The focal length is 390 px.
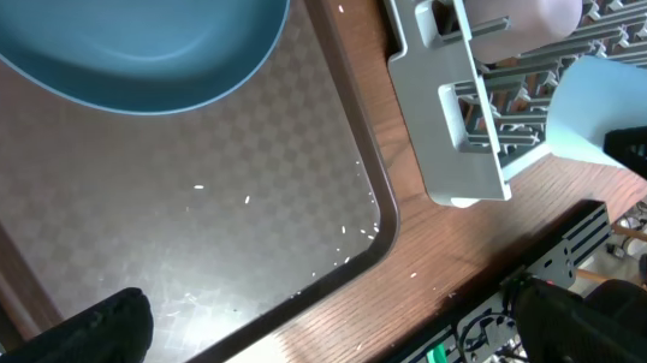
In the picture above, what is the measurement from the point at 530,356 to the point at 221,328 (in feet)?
0.97

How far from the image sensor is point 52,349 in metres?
0.07

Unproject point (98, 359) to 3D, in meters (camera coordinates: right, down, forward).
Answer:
(-0.044, 0.035, 0.078)

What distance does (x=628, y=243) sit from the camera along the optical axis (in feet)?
6.68

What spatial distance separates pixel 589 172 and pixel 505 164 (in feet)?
0.69

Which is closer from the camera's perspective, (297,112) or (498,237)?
(297,112)

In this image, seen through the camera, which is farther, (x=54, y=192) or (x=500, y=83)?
(x=500, y=83)

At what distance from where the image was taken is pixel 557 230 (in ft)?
1.68

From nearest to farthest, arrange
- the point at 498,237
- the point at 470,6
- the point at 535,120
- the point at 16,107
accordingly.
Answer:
1. the point at 16,107
2. the point at 470,6
3. the point at 535,120
4. the point at 498,237

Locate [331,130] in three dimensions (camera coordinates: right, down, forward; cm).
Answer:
(0.7, -4.7, 36.1)

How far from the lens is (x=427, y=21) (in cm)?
32.3

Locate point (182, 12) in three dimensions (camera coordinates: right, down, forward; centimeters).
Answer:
(-10.8, -12.9, 29.5)

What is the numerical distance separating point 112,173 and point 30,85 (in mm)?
77

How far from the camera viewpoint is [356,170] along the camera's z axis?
1.238 feet

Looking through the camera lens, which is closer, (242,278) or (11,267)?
(11,267)

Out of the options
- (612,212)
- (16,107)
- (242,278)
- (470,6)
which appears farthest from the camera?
(612,212)

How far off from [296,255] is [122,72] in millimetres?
206

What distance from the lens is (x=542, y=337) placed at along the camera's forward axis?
0.280ft

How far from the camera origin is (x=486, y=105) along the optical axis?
0.31 meters

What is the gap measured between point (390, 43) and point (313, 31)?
3.32 inches

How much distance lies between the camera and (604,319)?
74 mm

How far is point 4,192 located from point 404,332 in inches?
14.97

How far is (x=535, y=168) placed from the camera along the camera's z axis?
49.2 cm
